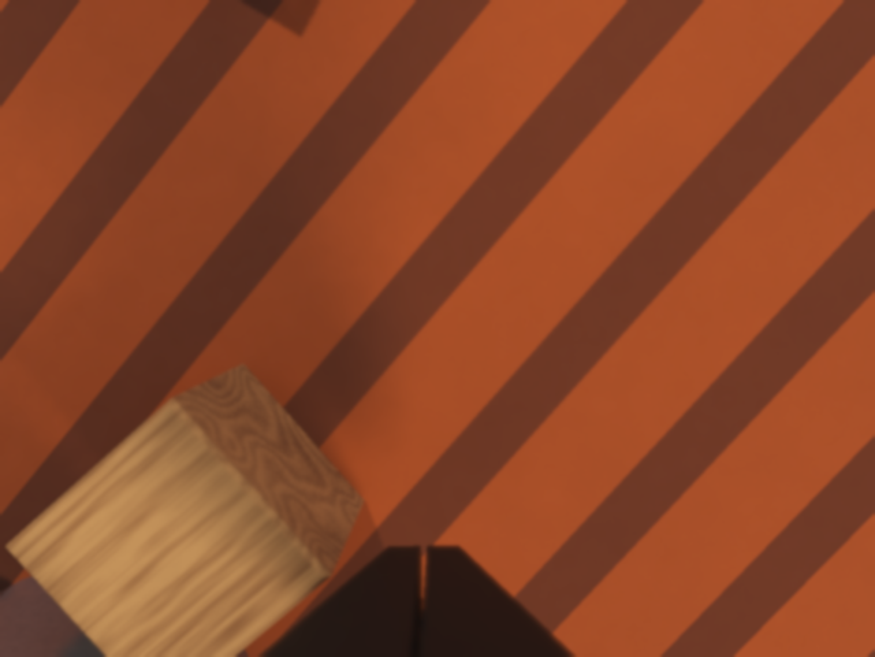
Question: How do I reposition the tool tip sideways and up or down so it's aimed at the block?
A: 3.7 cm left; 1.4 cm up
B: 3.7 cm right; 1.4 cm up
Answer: A: 3.7 cm left; 1.4 cm up

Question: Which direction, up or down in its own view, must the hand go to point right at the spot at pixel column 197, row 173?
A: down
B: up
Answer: B: up

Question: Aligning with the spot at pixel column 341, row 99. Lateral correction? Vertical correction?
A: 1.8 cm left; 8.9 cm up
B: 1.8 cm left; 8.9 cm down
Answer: A: 1.8 cm left; 8.9 cm up

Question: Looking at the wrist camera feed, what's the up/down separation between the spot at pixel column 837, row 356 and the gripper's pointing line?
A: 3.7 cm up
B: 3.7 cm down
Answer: A: 3.7 cm up

